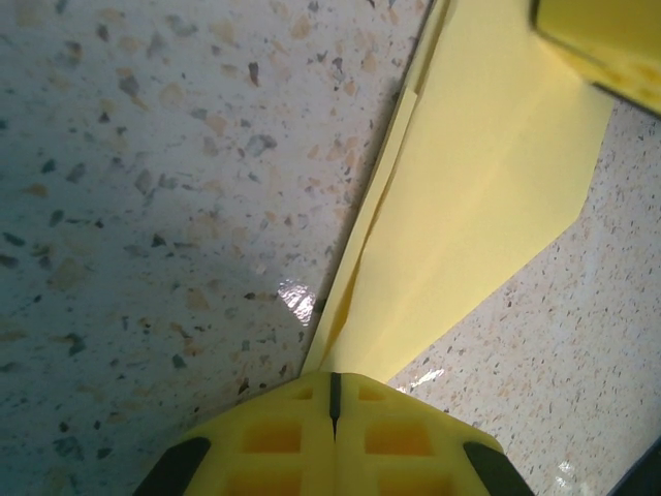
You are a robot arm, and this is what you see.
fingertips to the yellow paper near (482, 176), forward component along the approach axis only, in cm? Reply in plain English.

I'd say 3.9 cm.

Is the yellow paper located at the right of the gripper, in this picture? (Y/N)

Y

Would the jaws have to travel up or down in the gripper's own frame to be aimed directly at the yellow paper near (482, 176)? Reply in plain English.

Move the gripper up.

